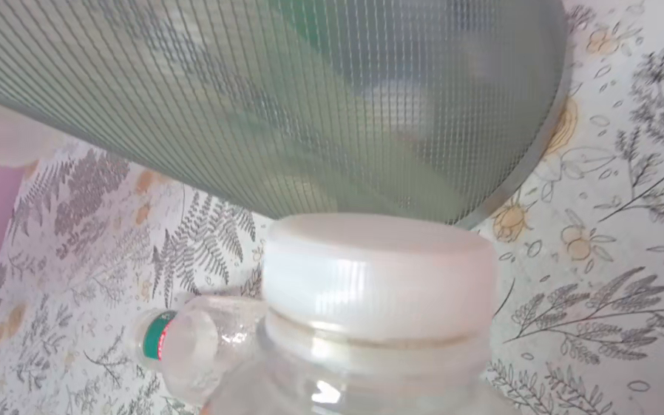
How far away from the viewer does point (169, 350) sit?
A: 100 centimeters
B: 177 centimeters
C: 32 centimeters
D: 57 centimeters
C: 32 centimeters
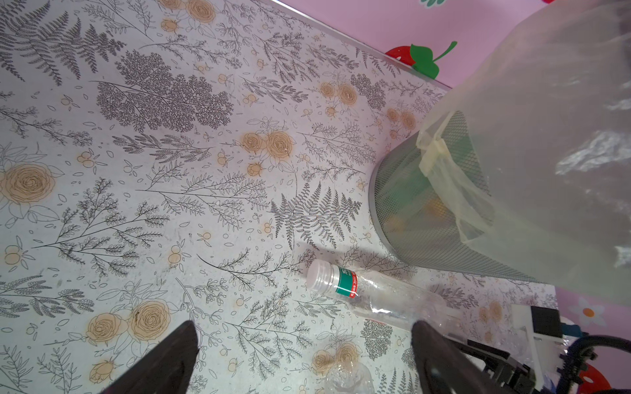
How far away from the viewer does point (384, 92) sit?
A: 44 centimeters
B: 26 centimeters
A: 44 centimeters
